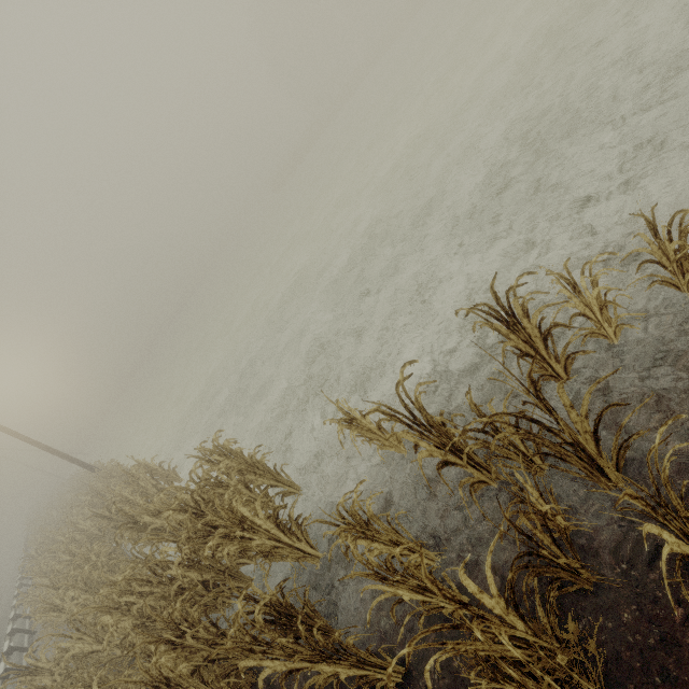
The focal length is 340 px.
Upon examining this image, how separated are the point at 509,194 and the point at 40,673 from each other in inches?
547

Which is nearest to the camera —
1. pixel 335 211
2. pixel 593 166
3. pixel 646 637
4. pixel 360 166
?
pixel 646 637

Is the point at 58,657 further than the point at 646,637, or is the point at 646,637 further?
the point at 58,657

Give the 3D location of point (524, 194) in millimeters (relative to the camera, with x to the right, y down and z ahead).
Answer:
(3423, -2851, 6539)

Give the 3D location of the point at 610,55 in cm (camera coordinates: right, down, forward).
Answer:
(538, -584, 696)

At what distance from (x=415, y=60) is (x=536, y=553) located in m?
35.0

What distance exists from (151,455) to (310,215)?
17531mm

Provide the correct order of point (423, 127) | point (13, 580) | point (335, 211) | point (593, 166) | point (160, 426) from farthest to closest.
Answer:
point (13, 580)
point (160, 426)
point (335, 211)
point (423, 127)
point (593, 166)

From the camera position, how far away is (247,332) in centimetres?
1758

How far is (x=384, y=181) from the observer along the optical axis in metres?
14.2

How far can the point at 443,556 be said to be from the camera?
12.6 feet

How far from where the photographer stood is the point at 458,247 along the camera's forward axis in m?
7.25

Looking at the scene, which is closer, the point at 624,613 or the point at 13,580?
the point at 624,613

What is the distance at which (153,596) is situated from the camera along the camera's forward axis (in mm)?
5668

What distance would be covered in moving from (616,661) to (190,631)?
14.1ft

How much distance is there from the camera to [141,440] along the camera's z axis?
78.6 ft

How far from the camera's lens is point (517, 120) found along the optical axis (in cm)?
844

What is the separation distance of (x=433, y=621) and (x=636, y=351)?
348cm

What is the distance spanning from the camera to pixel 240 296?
89.7ft

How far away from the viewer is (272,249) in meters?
28.5

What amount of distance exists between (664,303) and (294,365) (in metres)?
8.34

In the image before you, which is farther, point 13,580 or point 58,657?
point 13,580
